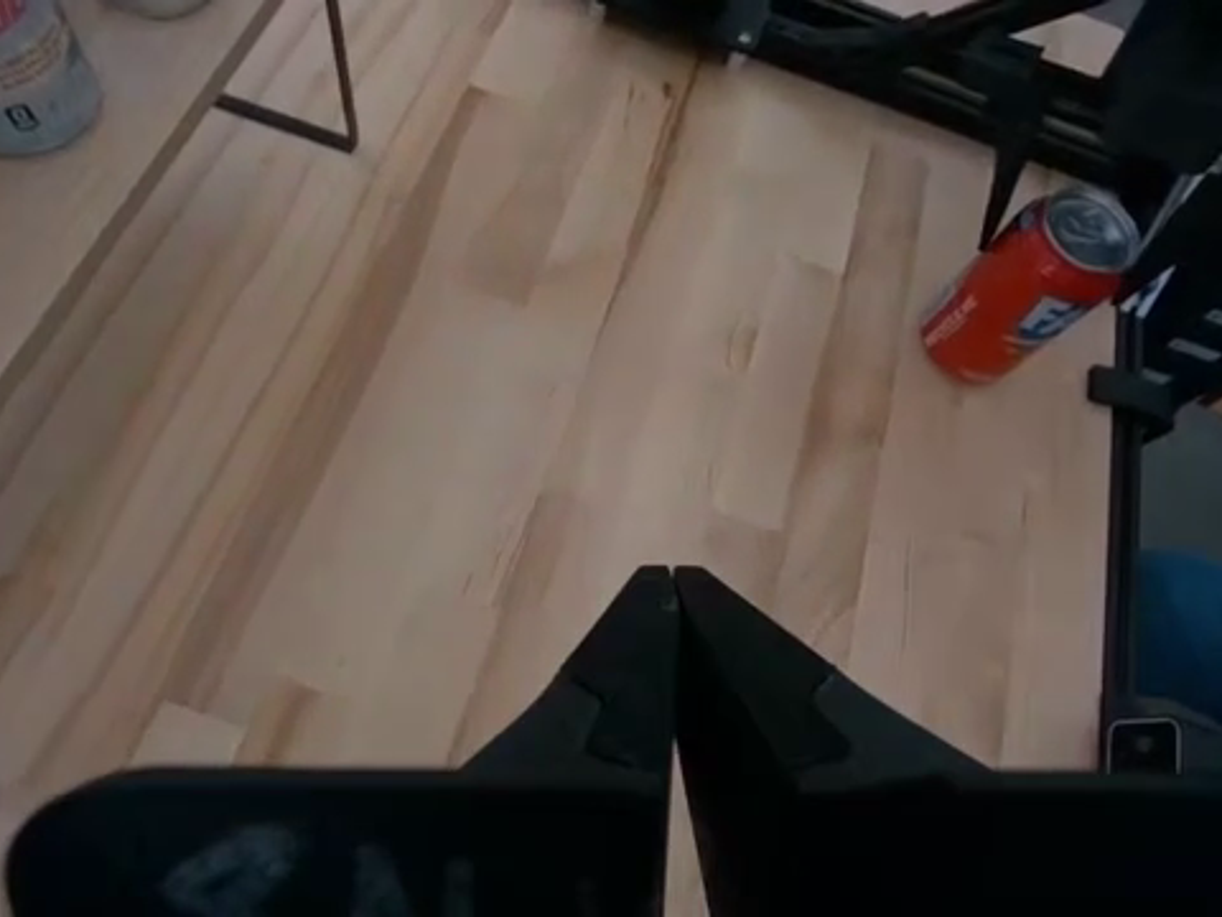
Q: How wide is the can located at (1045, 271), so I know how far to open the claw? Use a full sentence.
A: The real width of the can located at (1045, 271) is roughly 0.06m.
